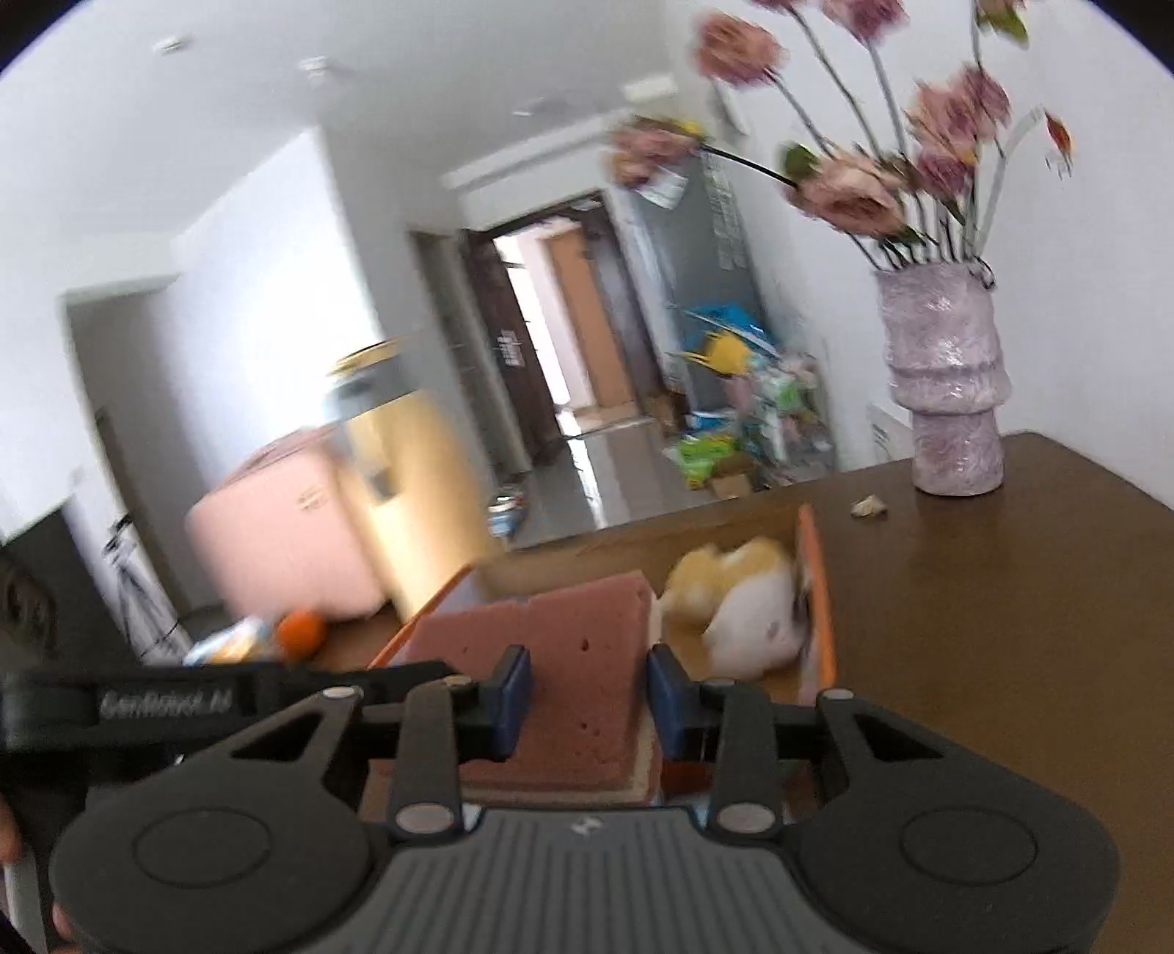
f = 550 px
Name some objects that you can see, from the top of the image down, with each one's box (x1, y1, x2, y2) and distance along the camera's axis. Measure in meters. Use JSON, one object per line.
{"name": "pink flower", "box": [610, 118, 699, 189], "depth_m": 0.345}
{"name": "pink flower", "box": [915, 148, 973, 199], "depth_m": 0.294}
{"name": "pink flower", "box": [788, 153, 906, 237], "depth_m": 0.291}
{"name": "pink textured vase", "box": [878, 263, 1010, 497], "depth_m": 0.420}
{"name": "yellow bottle", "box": [328, 341, 502, 620], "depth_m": 0.542}
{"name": "pink case", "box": [188, 428, 388, 619], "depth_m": 0.634}
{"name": "cardboard box", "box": [709, 473, 754, 500], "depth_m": 2.175}
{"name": "cardboard box", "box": [372, 494, 836, 704], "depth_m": 0.478}
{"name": "small beige object", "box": [850, 495, 888, 518], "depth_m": 0.517}
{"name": "white plush toy", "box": [703, 565, 806, 680], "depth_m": 0.348}
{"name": "orange fruit", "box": [274, 610, 327, 661], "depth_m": 0.616}

